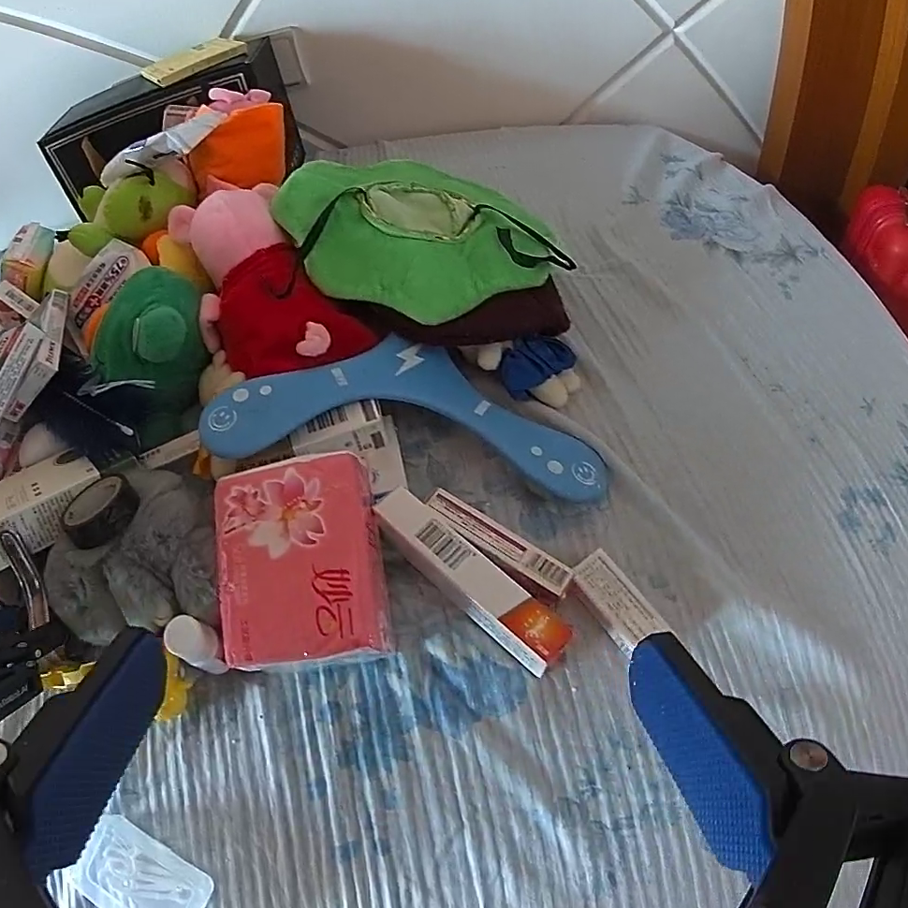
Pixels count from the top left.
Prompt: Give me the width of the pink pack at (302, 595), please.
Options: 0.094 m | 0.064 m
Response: 0.094 m

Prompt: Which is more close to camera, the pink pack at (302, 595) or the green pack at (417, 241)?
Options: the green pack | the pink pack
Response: the pink pack

